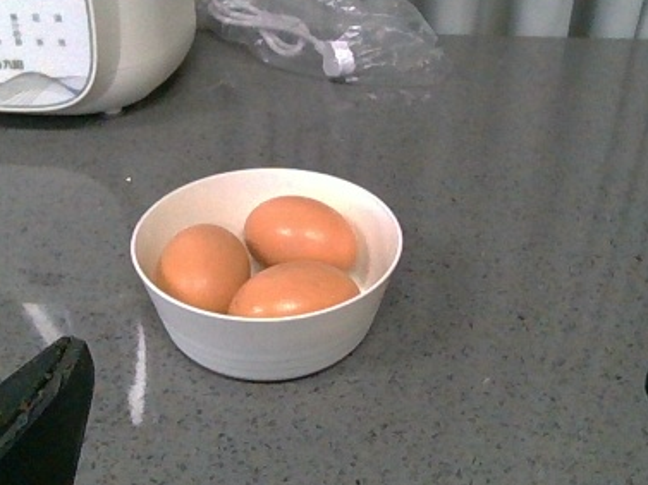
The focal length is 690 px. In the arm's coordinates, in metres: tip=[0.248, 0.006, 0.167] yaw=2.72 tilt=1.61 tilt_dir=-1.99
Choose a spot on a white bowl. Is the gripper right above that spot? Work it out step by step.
White bowl: pixel (268, 332)
Going straight down, the gripper lands: below the image
Offset right in the image ≈ -0.024 m
Offset up in the image ≈ 0.131 m
Image right, in the arm's axes = (cos(yaw), sin(yaw)) = (cos(2.72), sin(2.72)) = (-0.912, 0.409)
Image up, in the arm's axes = (-sin(yaw), cos(yaw)) = (-0.409, -0.912)
Move = offset right × image right + offset up × image up = -0.024 × (-0.912, 0.409) + 0.131 × (-0.409, -0.912) = (-0.032, -0.129) m
New position = tip + move = (0.248, 0.006) + (-0.032, -0.129) = (0.216, -0.123) m
Distance to move = √((-0.032)² + (-0.129)²) = 0.133 m
Lined up (within 0.02 m)? 0.133 ≥ 0.02, so no
